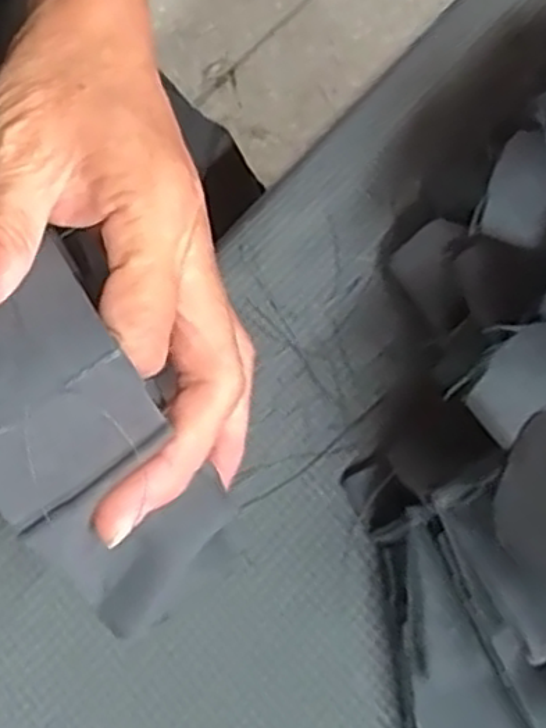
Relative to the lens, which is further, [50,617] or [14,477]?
[50,617]

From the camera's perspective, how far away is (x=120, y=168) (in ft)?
0.68

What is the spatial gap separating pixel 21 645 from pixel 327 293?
164 millimetres

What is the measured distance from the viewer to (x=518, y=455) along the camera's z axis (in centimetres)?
25.1

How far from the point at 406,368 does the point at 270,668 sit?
4.39 inches

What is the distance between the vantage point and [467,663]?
0.949 feet

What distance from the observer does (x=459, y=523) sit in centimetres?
27.4

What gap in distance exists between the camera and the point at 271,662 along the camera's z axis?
30.6 cm

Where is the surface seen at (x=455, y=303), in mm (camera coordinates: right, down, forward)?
(63, -23, 316)

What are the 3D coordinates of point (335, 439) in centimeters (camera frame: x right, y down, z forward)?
(2.1, 2.5, 32.3)

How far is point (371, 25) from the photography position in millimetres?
1349

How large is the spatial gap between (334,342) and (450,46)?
0.16 meters

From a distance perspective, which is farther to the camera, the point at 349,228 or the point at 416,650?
the point at 349,228

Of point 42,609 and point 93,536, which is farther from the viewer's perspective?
point 42,609

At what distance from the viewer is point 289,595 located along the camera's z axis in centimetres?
31.2

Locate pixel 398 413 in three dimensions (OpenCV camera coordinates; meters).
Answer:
(0.043, 0.016, 0.327)

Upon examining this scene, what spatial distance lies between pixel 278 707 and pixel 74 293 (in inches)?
6.48

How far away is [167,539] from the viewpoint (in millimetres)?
233

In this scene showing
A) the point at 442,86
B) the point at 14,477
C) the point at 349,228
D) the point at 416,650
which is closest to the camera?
the point at 14,477

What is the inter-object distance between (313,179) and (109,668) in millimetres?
199

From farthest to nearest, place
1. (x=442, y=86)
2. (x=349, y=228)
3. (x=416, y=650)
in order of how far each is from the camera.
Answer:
(x=442, y=86)
(x=349, y=228)
(x=416, y=650)

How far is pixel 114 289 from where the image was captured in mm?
207

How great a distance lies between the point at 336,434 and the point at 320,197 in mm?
98
